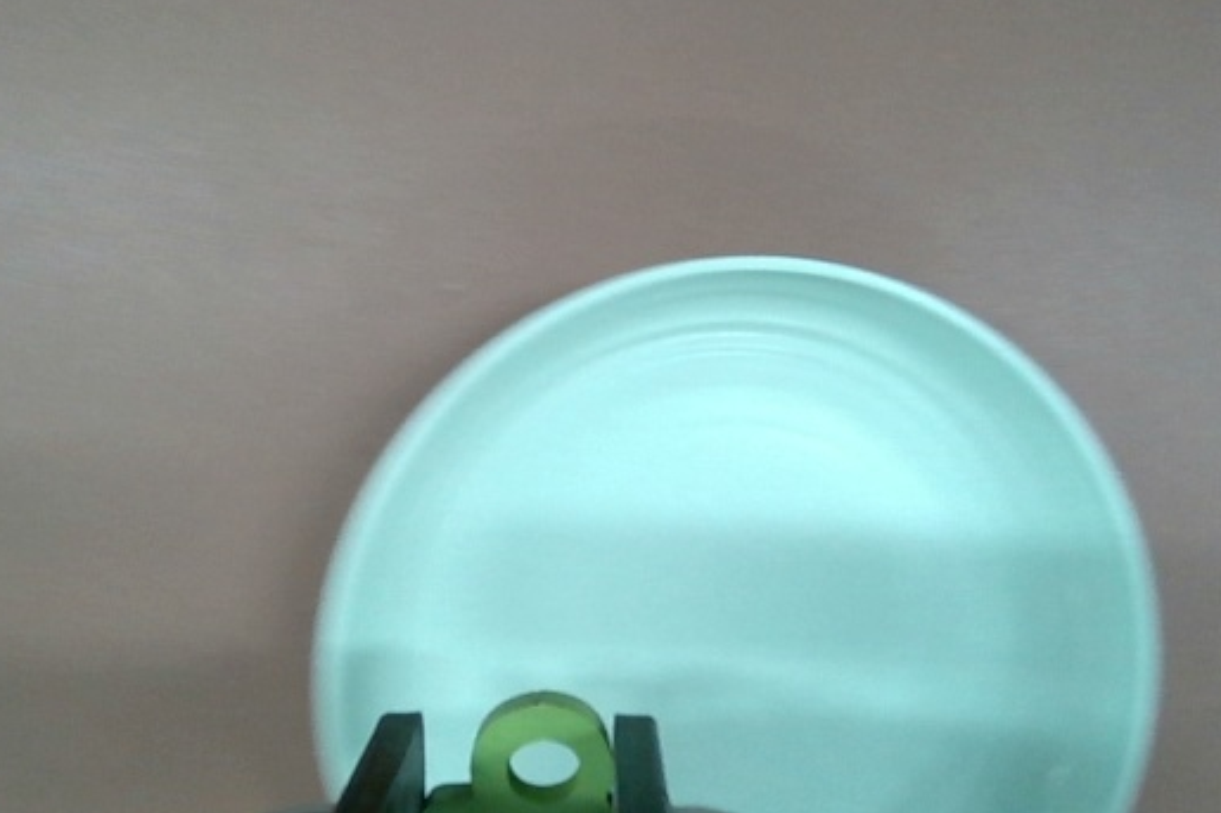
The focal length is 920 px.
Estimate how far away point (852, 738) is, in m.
0.239
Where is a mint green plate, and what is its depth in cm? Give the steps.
Location: (757, 503)
Endpoints: (371, 477), (1155, 662)
Size in pixels = sqrt((1155 - 371)^2 + (662 - 477)^2) = 806 px
Real size: about 19.3 cm
Depth = focal length * real size / size in pixels = 920 * 19.3 / 806 = 22.0 cm
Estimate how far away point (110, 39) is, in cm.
22.4
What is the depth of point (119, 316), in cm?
22.8
